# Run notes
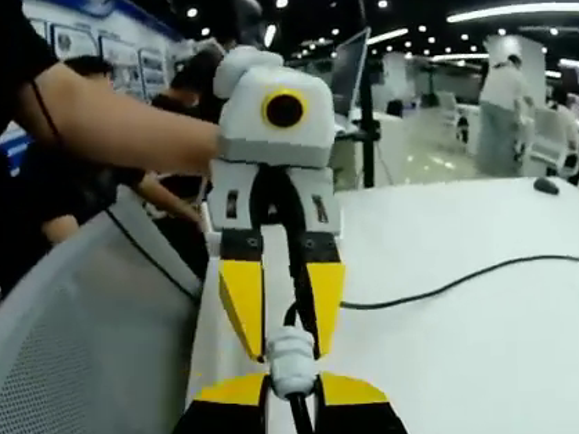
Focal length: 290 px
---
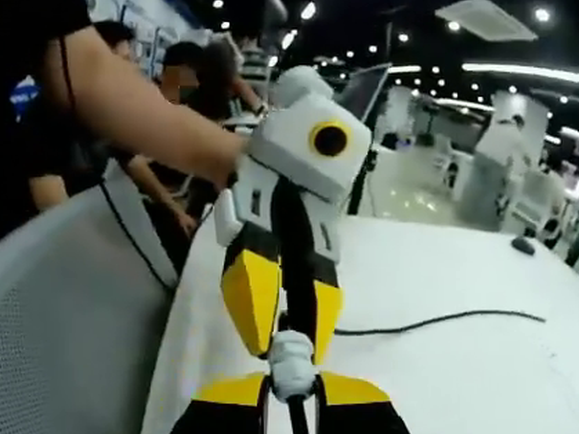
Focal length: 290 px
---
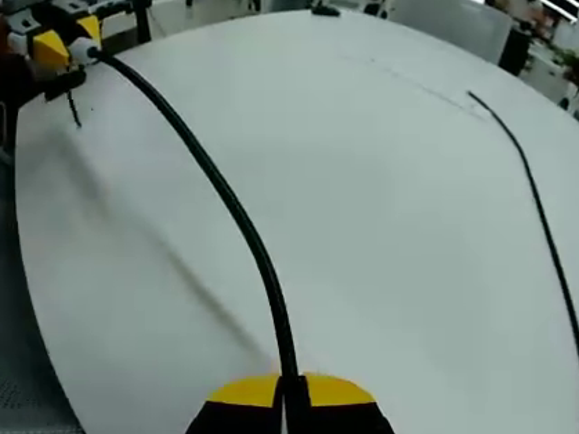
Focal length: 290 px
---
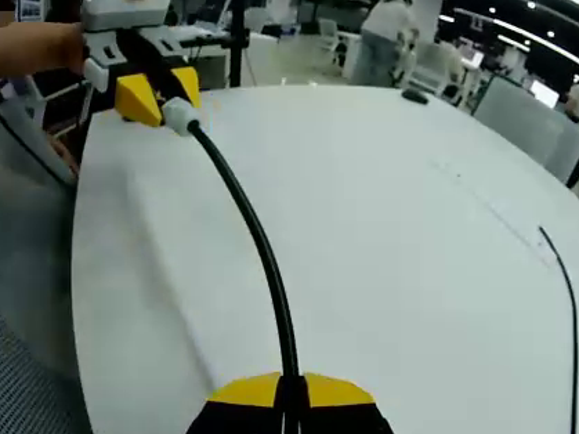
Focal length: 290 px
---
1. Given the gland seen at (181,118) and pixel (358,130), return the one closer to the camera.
Closer: the gland seen at (181,118)
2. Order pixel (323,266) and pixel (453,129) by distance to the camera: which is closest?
Pixel (323,266) is nearer the lens.
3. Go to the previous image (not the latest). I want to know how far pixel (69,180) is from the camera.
Pixel (69,180) sits about 9.6 in away.
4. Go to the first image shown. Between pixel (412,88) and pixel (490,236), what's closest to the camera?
Pixel (490,236), I think.
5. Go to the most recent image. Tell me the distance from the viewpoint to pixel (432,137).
Maybe 25.0 in.
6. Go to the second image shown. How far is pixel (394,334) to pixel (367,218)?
Roughly 16.9 in in a straight line.
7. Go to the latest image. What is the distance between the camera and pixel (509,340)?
Maybe 8.8 in.
